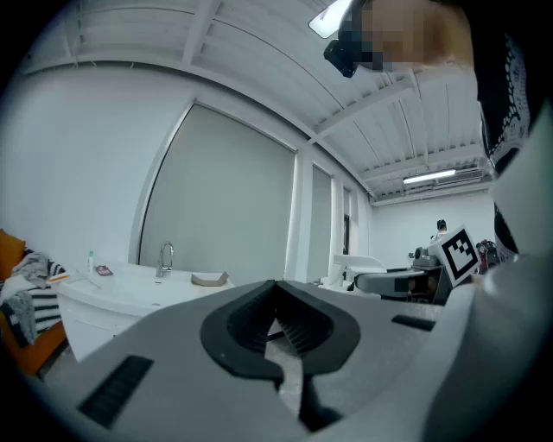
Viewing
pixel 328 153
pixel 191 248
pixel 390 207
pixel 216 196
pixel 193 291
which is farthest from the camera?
pixel 390 207

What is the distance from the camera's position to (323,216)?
7.177 ft

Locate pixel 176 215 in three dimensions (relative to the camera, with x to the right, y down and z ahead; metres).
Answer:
(-0.871, -0.047, 0.975)

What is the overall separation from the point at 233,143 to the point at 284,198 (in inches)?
36.41

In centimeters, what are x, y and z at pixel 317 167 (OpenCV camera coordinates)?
(73.3, -96.7, 218.6)

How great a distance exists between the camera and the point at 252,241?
1391mm

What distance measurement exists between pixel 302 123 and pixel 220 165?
1.266 m

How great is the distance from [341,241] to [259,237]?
1573 millimetres

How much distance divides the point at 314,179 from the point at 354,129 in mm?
1092

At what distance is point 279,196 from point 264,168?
396 millimetres

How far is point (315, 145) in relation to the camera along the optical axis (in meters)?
1.985

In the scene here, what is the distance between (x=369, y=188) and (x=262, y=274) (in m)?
3.418

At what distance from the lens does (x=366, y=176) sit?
2.594 metres

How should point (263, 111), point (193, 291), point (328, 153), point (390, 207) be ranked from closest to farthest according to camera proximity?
point (193, 291), point (263, 111), point (328, 153), point (390, 207)

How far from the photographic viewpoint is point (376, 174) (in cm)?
243.0

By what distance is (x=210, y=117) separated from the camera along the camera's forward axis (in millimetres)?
1166

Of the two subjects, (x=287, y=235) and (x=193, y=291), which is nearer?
(x=193, y=291)

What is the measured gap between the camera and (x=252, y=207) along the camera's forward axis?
142.3cm

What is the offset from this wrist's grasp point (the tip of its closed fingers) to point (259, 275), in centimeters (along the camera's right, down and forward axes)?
(-20.0, 57.1, 129.0)

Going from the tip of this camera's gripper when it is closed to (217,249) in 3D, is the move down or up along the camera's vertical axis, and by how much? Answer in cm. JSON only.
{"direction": "down", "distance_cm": 22.5}

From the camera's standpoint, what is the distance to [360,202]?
2.976m

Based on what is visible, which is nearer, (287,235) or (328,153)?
(287,235)

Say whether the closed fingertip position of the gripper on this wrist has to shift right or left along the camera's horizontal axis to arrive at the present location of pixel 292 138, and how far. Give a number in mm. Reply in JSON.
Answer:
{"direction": "right", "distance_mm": 220}

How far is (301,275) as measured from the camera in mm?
1555

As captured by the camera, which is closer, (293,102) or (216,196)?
(216,196)

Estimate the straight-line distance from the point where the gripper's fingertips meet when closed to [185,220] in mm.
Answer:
1220

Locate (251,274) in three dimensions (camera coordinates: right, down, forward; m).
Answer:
(-0.270, 0.592, 1.346)
